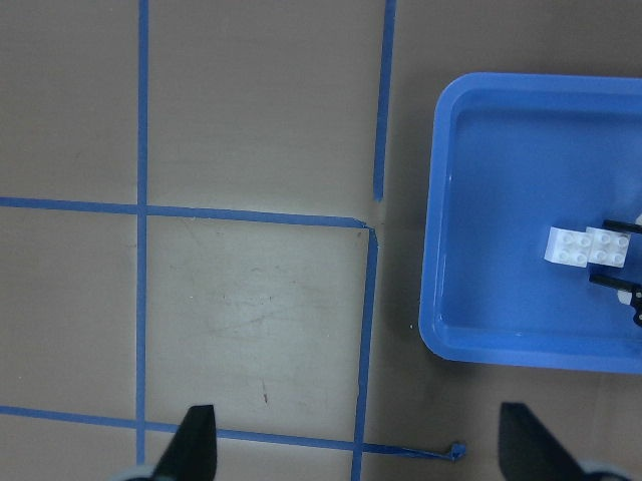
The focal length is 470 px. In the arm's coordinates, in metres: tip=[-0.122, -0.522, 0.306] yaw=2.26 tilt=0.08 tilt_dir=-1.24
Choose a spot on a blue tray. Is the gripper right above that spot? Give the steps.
Blue tray: at (536, 152)
Spot straight below the gripper: (362, 272)
Gap right in the picture ≈ 0.166 m
Gap up in the picture ≈ 0.115 m
Picture right, in the arm's axes = (cos(yaw), sin(yaw)) = (cos(2.26), sin(2.26)) = (-0.636, 0.772)
Picture up, in the arm's axes = (-sin(yaw), cos(yaw)) = (-0.772, -0.636)
Move = gap right × picture right + gap up × picture up = 0.166 × (-0.636, 0.772) + 0.115 × (-0.772, -0.636) = (-0.194, 0.055) m
Goal = tip + move = (-0.122, -0.522) + (-0.194, 0.055) = (-0.316, -0.467) m
Length of the move = √((-0.194)² + 0.055²) = 0.202 m
Lined up (within 0.02 m)? 0.202 ≥ 0.02, so no
